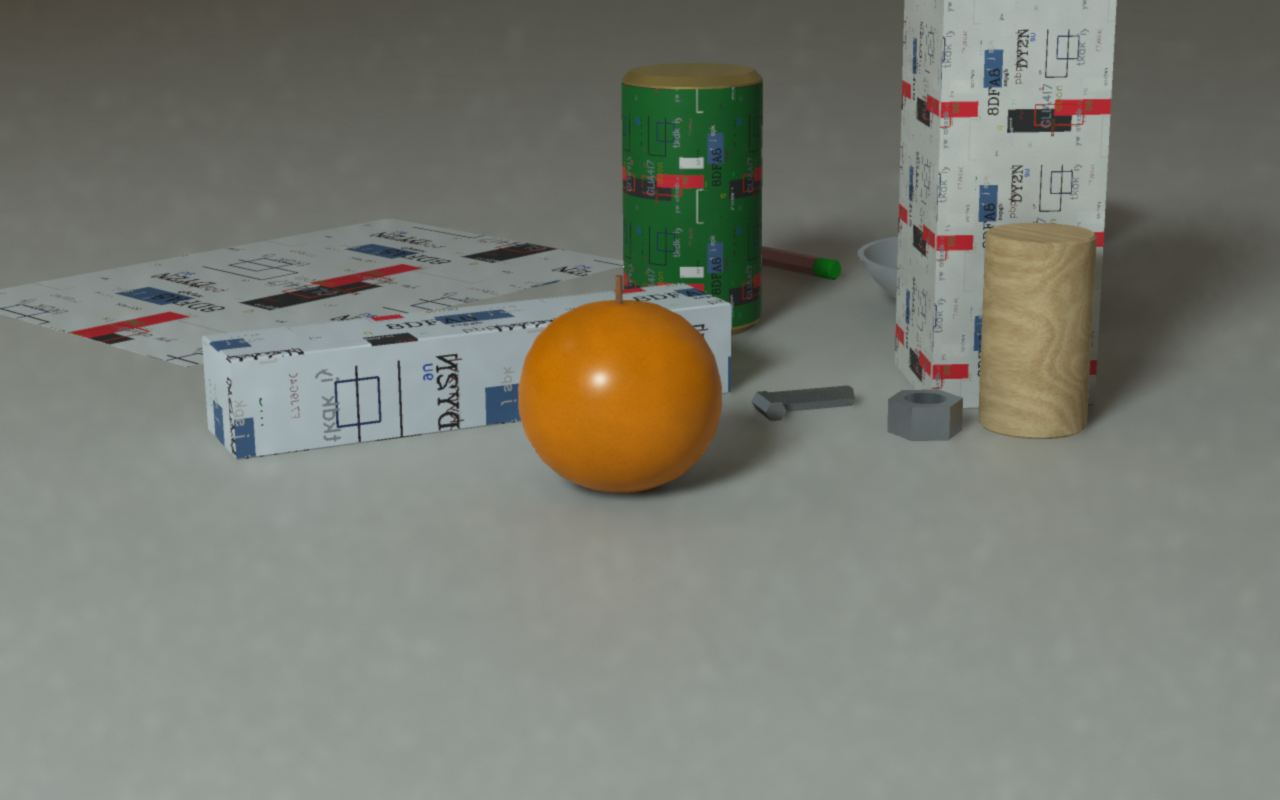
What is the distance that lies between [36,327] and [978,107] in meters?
0.47

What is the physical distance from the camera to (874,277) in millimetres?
988

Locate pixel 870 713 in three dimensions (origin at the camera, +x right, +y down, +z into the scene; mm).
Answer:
(62, 84, 546)

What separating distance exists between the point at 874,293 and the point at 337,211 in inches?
15.66

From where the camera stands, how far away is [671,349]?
70.2cm

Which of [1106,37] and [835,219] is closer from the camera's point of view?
[1106,37]

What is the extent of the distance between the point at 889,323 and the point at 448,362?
0.27 m

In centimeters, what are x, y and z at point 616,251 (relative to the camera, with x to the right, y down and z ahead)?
(-1.3, -8.4, 115.0)

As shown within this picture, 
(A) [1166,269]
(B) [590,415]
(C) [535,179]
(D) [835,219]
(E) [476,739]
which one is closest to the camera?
(E) [476,739]

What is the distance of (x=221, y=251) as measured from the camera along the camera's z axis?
3.800ft

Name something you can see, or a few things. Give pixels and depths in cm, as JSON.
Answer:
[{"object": "nut", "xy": [925, 415], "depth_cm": 78.6}, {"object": "hex key", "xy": [801, 400], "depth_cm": 82.9}]

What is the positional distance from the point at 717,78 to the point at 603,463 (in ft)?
0.91

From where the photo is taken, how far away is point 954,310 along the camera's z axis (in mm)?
819

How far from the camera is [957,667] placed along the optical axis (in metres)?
0.57

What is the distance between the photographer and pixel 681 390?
2.296 feet

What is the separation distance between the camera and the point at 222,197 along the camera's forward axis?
1.33m

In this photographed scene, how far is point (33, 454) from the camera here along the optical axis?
0.78 metres

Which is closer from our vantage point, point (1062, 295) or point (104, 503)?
point (104, 503)
